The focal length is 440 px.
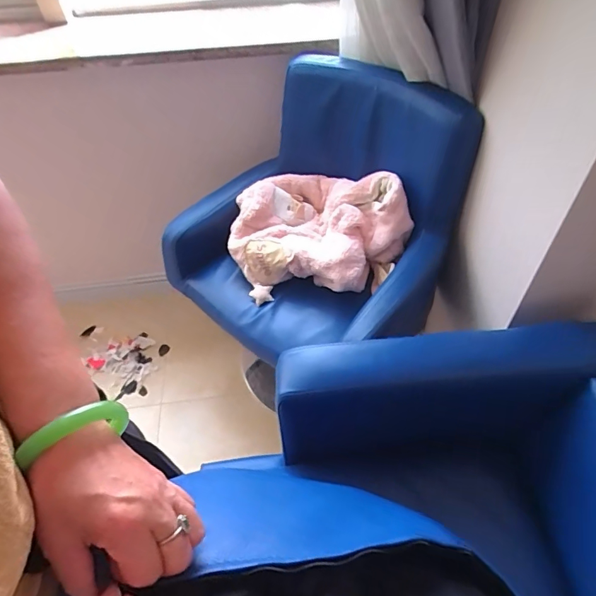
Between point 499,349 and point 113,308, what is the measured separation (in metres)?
1.454

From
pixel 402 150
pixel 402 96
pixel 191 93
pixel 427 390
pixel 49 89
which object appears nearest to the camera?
pixel 427 390

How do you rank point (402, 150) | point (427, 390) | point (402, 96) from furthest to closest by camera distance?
point (402, 150)
point (402, 96)
point (427, 390)

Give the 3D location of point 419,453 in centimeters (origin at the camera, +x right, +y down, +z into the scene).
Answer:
(21.1, 27.0, 76.3)

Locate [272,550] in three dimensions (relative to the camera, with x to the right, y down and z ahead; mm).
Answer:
(-19, 192, 339)

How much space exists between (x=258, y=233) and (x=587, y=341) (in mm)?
730

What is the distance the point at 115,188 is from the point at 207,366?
691mm

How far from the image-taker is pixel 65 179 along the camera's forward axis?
1.521 meters

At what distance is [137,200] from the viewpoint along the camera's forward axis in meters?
1.503

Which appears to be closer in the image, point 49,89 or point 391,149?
point 391,149

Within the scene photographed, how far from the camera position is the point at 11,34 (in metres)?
1.165

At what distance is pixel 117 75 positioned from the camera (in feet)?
4.171

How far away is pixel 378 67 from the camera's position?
3.496 ft

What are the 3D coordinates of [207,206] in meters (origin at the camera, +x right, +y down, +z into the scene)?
(-0.238, -0.244, 1.159)

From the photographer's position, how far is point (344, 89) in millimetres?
1044

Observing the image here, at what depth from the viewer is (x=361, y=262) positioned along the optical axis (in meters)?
0.996

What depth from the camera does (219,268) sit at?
3.778 ft

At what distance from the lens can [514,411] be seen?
70.8 centimetres

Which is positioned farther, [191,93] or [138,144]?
[138,144]

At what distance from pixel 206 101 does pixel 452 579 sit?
121.9 cm

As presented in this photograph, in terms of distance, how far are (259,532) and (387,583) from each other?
0.357 feet

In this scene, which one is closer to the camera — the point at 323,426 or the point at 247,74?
the point at 323,426

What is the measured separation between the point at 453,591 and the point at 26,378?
356mm
